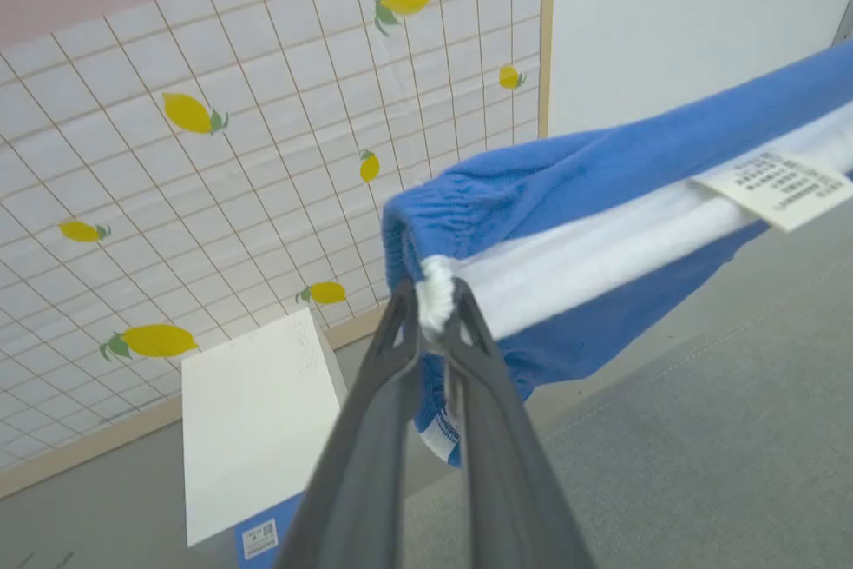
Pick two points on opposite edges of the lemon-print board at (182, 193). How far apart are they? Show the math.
Real size ≈ 46.9 cm
Edges: (115, 7), (234, 336)
Size in pixels = √((234 − 115)² + (336 − 7)²) = 350 px
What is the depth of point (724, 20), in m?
0.931
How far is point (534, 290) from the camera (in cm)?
11.4
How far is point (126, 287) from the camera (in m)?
0.568
